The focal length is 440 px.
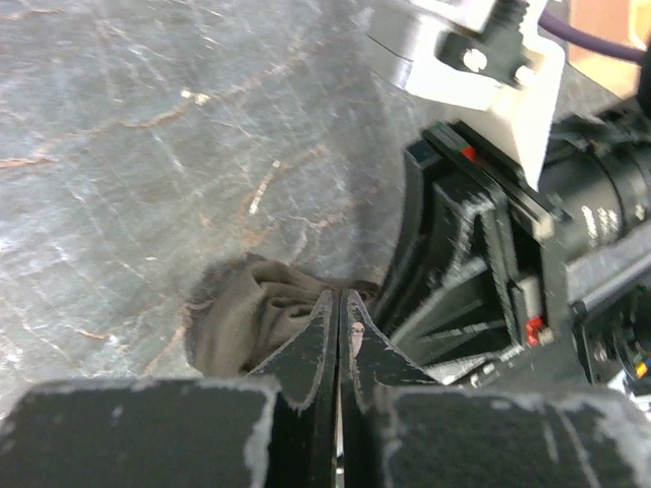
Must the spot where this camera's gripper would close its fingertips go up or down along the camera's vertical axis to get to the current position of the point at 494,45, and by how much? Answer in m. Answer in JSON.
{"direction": "up", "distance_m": 0.077}

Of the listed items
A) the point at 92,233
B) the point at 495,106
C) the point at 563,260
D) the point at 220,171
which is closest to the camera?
the point at 495,106

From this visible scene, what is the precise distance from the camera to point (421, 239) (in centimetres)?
19.8

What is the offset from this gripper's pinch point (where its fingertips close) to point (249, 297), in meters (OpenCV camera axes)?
(-0.041, 0.007, 0.064)

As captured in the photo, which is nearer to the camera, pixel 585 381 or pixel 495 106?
pixel 495 106

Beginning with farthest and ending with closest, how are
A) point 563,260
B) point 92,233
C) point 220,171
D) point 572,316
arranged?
point 572,316 > point 220,171 > point 92,233 > point 563,260

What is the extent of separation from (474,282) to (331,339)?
0.367 ft

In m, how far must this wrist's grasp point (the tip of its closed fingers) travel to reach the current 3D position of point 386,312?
0.07

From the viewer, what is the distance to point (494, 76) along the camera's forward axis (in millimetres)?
131

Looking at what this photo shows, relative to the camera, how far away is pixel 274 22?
0.24m

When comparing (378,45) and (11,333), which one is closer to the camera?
(378,45)

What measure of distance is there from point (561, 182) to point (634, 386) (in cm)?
35.2

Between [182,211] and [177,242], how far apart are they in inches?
0.59

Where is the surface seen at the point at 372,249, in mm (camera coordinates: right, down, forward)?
(29, 3, 271)

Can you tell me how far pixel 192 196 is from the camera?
21.7 cm

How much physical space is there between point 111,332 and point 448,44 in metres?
0.18

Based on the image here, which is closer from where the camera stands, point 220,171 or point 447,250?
point 447,250

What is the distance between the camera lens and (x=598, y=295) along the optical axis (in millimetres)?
404

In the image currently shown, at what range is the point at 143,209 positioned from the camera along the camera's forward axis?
0.676 feet

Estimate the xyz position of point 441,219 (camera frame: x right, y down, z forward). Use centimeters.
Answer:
(4.6, -1.0, 17.1)

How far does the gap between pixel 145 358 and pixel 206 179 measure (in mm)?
89

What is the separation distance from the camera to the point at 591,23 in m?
0.37

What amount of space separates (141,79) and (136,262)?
0.279ft

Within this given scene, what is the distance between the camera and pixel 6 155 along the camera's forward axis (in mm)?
181

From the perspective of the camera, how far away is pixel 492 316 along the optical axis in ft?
0.67

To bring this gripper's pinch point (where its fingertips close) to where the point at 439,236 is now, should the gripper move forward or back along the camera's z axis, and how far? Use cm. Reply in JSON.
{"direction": "forward", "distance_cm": 2.9}

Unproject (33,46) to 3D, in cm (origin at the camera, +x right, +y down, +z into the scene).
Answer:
(-12.1, -8.2, 18.7)
